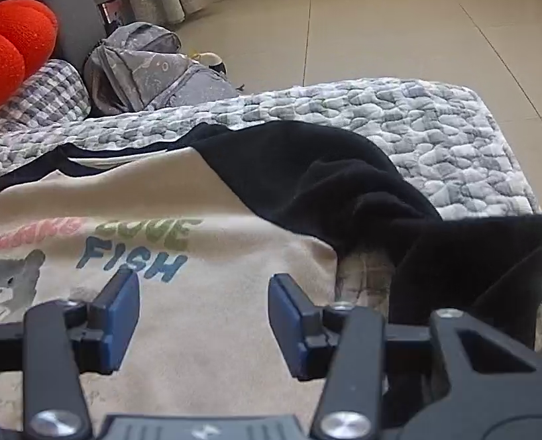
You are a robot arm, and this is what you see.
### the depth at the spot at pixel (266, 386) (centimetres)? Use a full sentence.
The distance from the camera to the spot at pixel (266, 386) is 23.7 centimetres.

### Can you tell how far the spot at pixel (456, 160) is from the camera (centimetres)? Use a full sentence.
The distance between the lens and the spot at pixel (456, 160) is 34.3 centimetres.

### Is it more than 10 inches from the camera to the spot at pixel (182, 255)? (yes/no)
Yes.

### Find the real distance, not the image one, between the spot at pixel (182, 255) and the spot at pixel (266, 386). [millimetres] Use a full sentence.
The real-world distance between the spot at pixel (182, 255) and the spot at pixel (266, 386) is approximately 112 millimetres.

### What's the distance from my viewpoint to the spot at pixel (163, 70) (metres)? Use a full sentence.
The range from the camera to the spot at pixel (163, 70) is 0.920 metres.

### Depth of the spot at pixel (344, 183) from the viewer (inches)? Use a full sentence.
Along the camera's viewing axis, the spot at pixel (344, 183) is 11.9 inches out.

